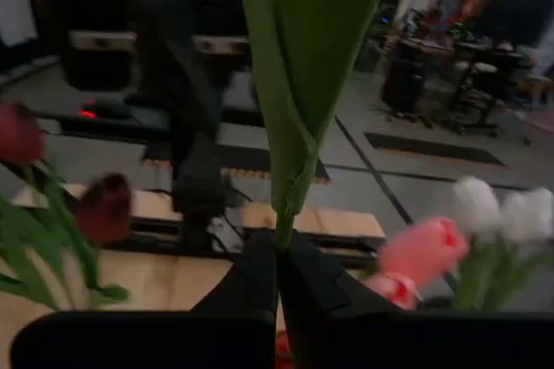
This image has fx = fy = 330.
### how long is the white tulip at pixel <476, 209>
4.7 centimeters

